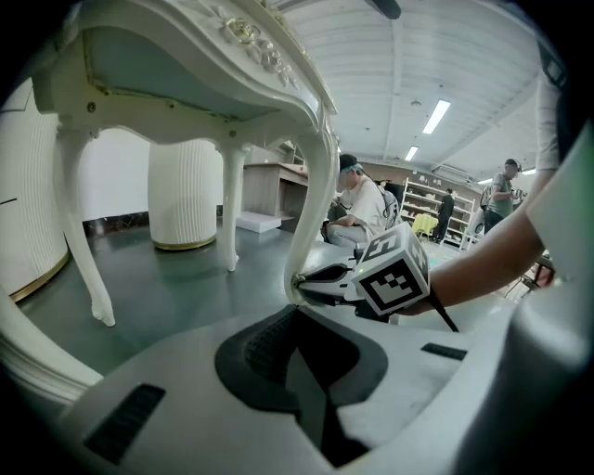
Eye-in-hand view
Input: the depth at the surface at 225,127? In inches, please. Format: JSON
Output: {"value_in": 9.3}
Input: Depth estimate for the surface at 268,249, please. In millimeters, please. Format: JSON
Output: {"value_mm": 595}
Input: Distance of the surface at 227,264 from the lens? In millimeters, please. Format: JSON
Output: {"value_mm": 376}
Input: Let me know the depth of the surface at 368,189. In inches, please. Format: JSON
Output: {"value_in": 37.2}
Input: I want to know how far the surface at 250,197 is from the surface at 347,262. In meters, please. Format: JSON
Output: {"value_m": 1.126}
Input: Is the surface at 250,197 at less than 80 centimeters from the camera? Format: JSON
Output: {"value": false}
